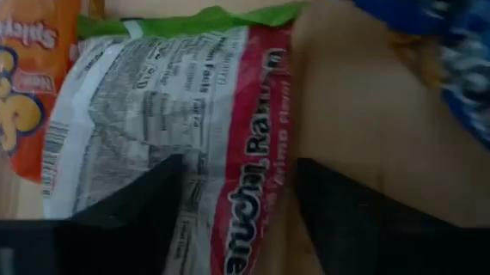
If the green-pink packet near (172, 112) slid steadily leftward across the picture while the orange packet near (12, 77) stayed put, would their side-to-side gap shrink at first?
yes

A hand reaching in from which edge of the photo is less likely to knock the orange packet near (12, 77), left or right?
right

